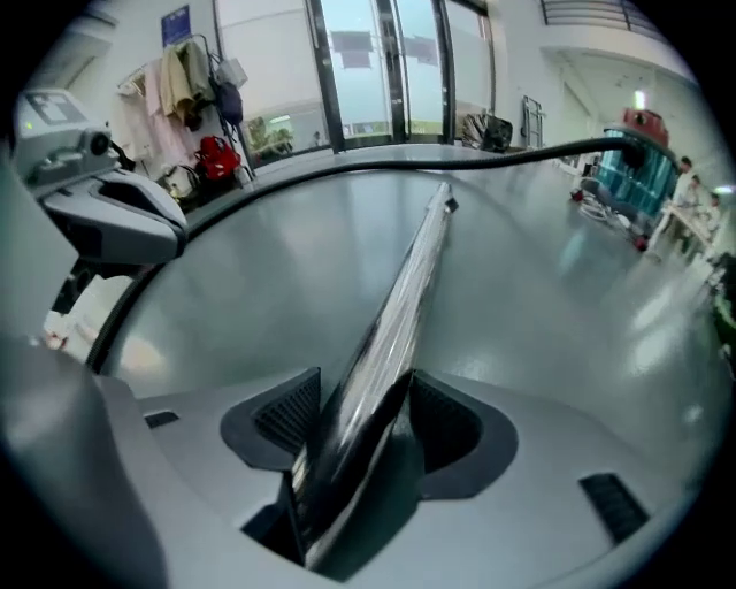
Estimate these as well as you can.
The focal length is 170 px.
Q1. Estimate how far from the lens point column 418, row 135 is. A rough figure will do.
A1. 182 cm

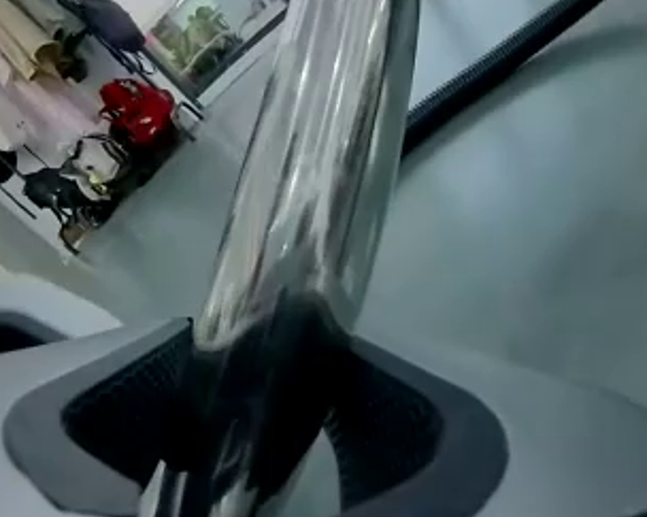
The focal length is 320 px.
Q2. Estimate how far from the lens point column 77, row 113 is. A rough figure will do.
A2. 121 cm

